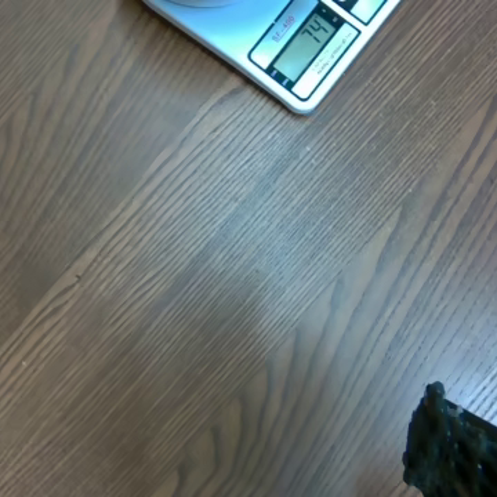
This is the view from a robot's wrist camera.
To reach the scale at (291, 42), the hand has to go right.
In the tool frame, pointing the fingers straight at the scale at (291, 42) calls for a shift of 66 mm right and 65 mm up.
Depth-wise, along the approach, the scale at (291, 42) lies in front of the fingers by 292 mm.
